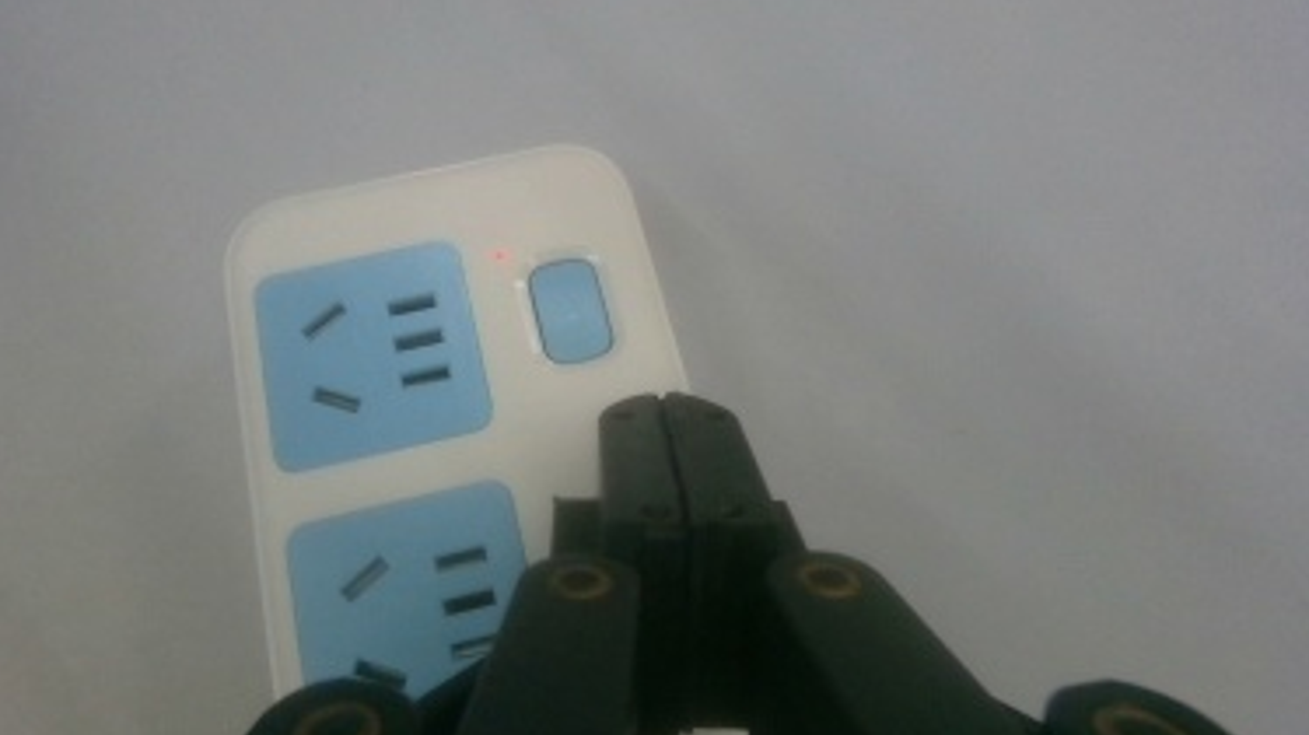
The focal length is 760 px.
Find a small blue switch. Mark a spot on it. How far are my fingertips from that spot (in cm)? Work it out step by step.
Where the fingertips would meet: at (653, 450), depth: about 11.2 cm
Small blue switch: at (568, 309), depth: about 12.5 cm
Forward = object depth - fingertip depth = 12.5 - 11.2 = 1.3 cm
Right of the fingertips: about -1.3 cm
Down from the fingertips: about -2.2 cm
Distance = sqrt(forward^2 + right^2 + down^2) = sqrt(1.3^2 + (-1.3)^2 + (-2.2)^2) = 2.9 cm
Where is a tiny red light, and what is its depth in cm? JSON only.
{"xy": [498, 253], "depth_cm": 12.8}
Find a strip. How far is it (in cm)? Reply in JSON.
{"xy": [432, 386], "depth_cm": 12.1}
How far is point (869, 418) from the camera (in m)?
0.152
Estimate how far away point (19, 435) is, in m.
0.146
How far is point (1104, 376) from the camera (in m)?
0.156
